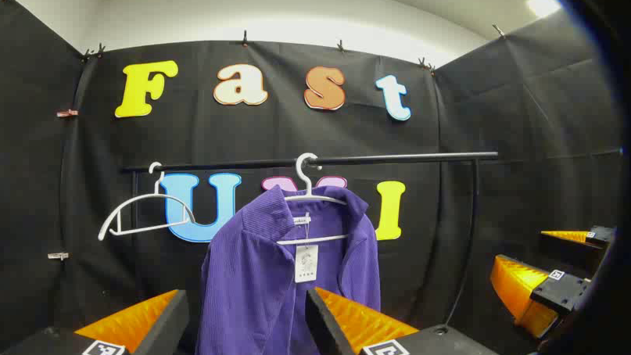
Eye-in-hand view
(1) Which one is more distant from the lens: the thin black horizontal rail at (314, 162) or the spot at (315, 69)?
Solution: spot at (315, 69)
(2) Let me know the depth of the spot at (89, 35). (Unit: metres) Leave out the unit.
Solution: 0.815
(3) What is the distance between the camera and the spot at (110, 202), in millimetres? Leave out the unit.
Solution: 765
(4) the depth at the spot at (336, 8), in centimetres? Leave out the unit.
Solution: 128.1
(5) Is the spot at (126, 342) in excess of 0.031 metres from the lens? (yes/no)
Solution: Yes
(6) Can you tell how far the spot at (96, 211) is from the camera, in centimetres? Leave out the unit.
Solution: 73.8
